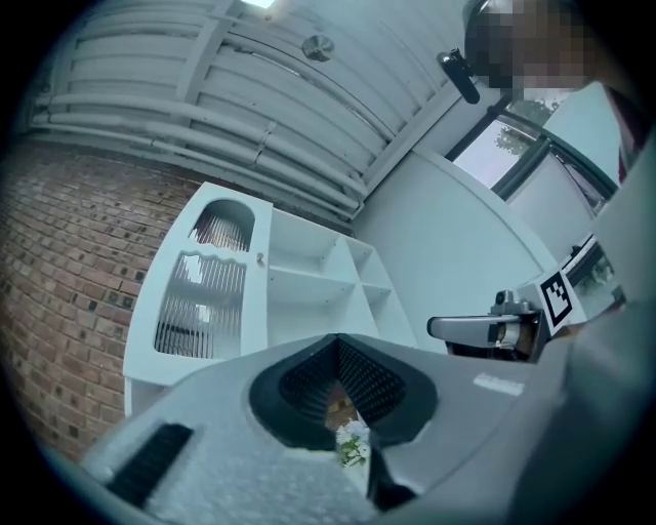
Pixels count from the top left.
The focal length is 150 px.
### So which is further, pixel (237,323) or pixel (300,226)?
pixel (300,226)

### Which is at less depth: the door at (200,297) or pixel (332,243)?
the door at (200,297)

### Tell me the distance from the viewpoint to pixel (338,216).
1702 millimeters

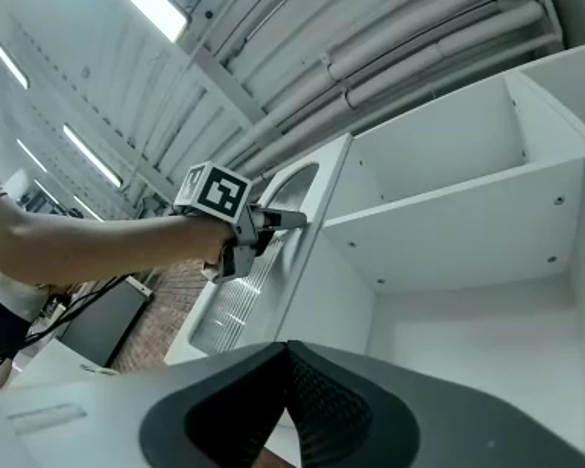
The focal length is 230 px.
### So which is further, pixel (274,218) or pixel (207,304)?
pixel (207,304)

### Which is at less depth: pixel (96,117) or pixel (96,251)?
pixel (96,251)

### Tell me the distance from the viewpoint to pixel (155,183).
2811 millimeters

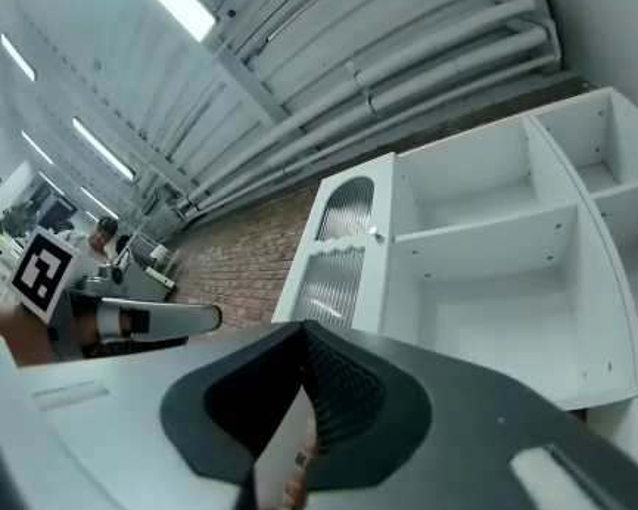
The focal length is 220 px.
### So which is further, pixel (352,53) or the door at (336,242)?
pixel (352,53)

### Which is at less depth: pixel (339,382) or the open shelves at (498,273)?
pixel (339,382)

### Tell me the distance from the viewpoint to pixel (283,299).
606 millimeters

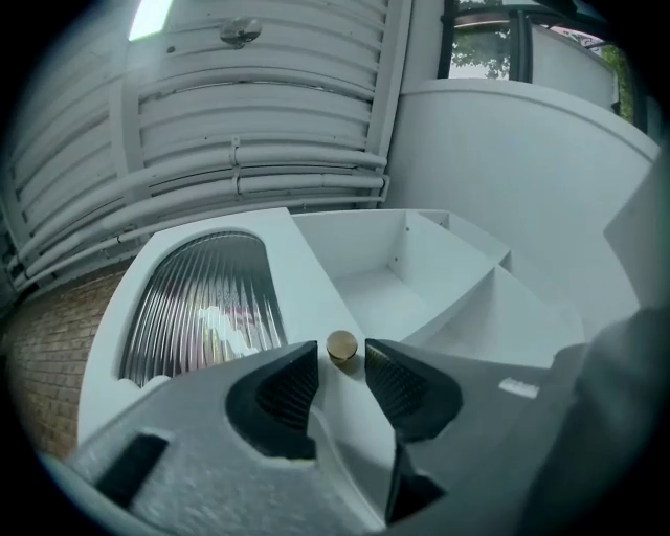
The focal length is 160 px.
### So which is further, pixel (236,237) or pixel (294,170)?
pixel (294,170)

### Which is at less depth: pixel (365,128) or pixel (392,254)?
pixel (392,254)

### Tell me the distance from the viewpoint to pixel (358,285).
535 millimeters

